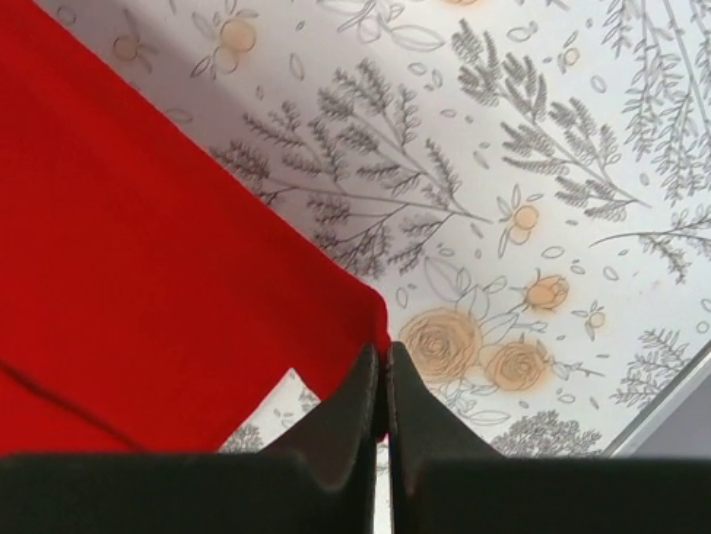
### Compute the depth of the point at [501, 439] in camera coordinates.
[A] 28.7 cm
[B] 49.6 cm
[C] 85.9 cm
[A]

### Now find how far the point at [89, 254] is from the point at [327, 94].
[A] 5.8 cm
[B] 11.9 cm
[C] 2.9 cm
[B]

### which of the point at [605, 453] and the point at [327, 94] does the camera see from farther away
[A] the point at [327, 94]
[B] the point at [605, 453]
[B]

